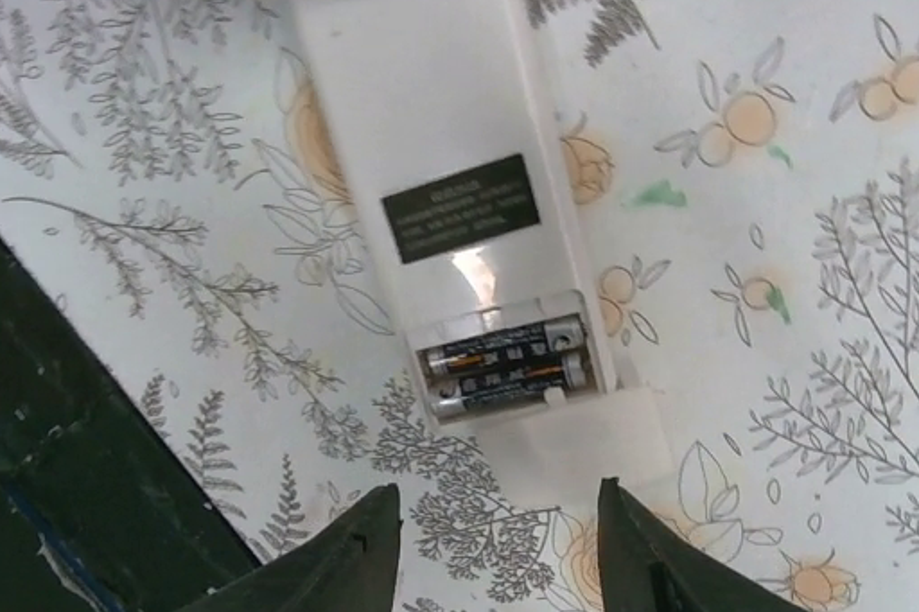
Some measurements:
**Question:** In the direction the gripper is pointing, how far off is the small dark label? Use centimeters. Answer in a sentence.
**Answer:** Measured along the approach axis, the fingertips are short of the small dark label by 7 cm.

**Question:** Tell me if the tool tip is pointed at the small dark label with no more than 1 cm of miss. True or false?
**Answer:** False

